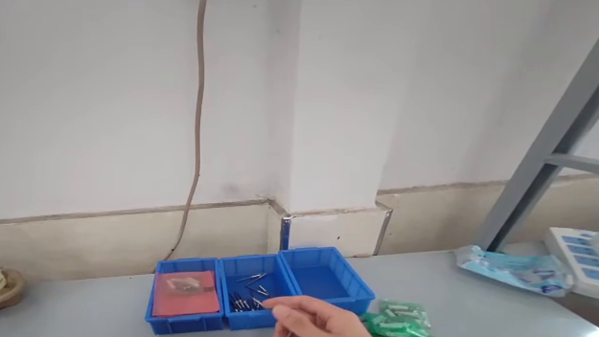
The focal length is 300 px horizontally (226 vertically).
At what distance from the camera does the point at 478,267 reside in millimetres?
514

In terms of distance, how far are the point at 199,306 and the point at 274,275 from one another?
16.8cm

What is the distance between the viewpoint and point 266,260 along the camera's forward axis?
0.47m

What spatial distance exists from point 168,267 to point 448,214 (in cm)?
58.8

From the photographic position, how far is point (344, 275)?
17.89 inches

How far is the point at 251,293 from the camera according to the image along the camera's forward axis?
41.2cm

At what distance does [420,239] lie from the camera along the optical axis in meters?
0.72

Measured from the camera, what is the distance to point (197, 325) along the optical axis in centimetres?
32.0

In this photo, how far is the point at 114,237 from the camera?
0.48m

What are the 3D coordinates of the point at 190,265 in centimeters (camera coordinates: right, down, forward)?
(-17.2, 20.5, 43.3)

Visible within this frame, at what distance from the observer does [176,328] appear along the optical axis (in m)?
0.31

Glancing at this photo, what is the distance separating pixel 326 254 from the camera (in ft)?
1.65

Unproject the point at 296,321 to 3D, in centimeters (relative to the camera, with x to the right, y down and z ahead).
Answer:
(0.1, 20.1, 27.0)

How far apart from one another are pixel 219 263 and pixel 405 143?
411 mm

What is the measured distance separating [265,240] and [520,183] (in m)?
0.42

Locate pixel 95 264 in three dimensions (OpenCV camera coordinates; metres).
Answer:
(-0.401, 0.244, 0.494)

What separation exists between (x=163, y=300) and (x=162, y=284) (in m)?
0.04
